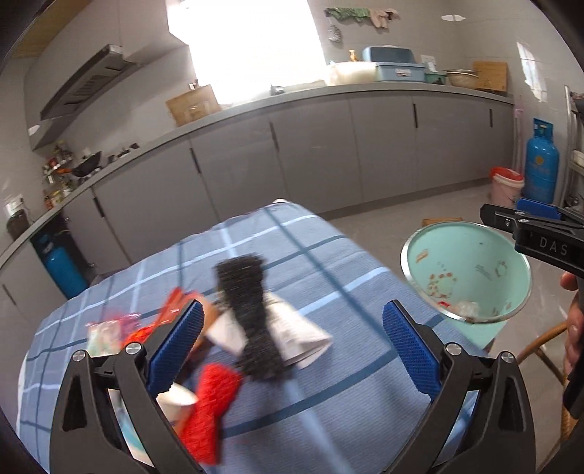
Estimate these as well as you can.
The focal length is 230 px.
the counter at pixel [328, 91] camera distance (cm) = 92.6
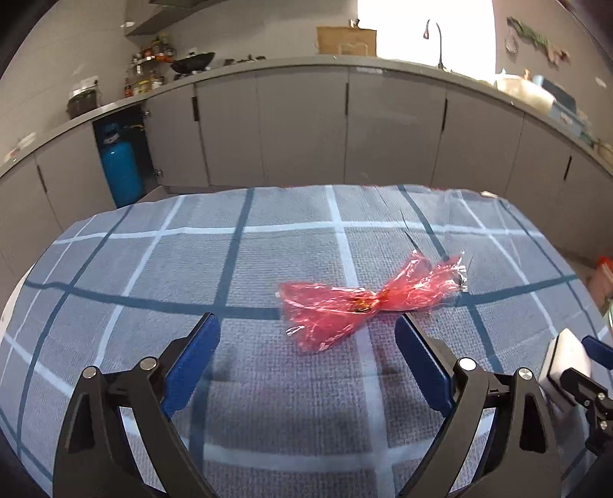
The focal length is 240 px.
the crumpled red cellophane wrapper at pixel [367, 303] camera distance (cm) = 15.8
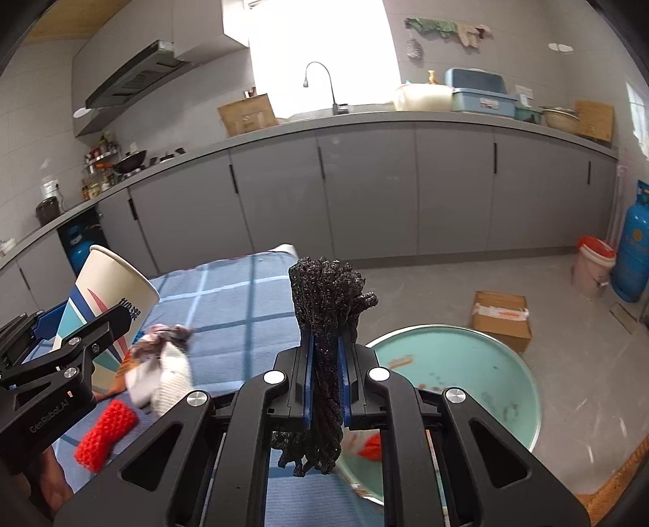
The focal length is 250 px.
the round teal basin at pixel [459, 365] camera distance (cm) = 27.2
